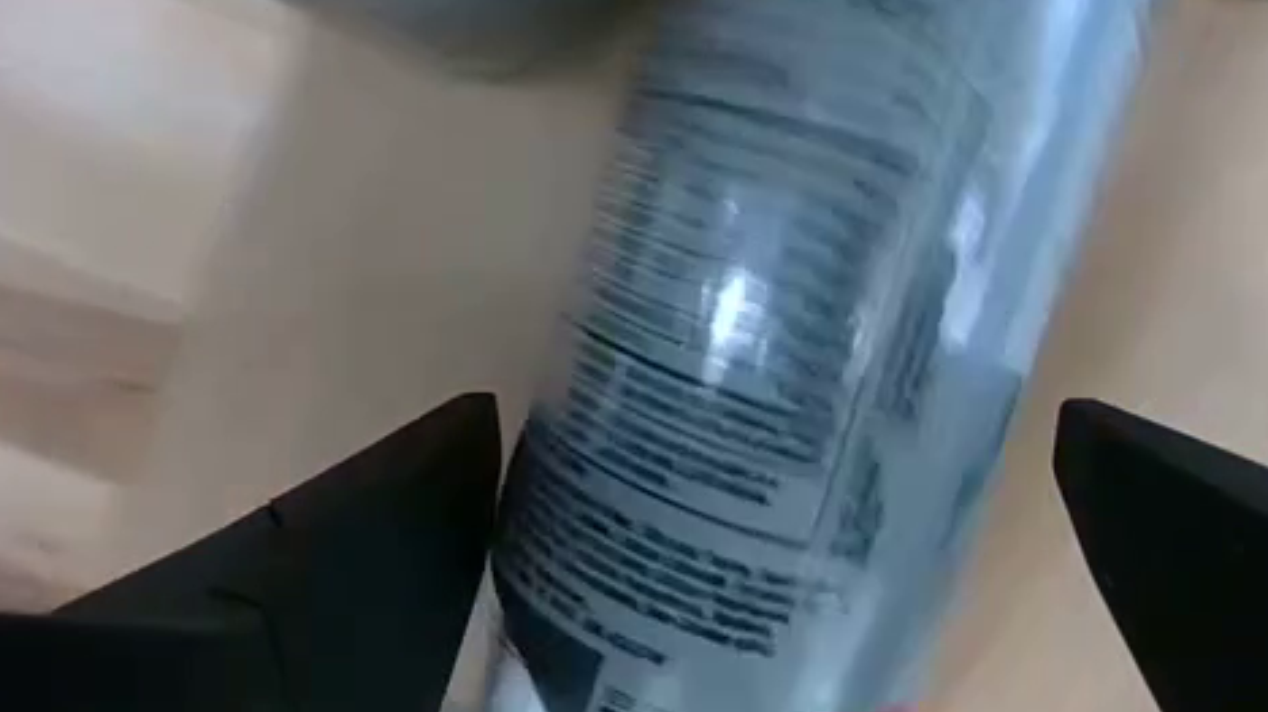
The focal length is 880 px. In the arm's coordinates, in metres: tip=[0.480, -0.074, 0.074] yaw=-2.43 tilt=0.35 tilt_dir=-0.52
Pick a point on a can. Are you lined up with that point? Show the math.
Can: pixel (825, 307)
Where the gripper would land: (804, 427)
Gap right in the picture ≈ 0.002 m
Gap up in the picture ≈ 0.017 m
Picture right, in the arm's axes = (cos(yaw), sin(yaw)) = (cos(-2.43), sin(-2.43)) = (-0.757, -0.653)
Picture up, in the arm's axes = (-sin(yaw), cos(yaw)) = (0.653, -0.757)
Move = gap right × picture right + gap up × picture up = 0.002 × (-0.757, -0.653) + 0.017 × (0.653, -0.757) = (0.010, -0.014) m
Target = tip + move = (0.480, -0.074) + (0.010, -0.014) = (0.490, -0.088) m
Distance to move = √(0.010² + (-0.014)²) = 0.017 m
Lined up (within 0.02 m)? 0.017 < 0.02, so yes
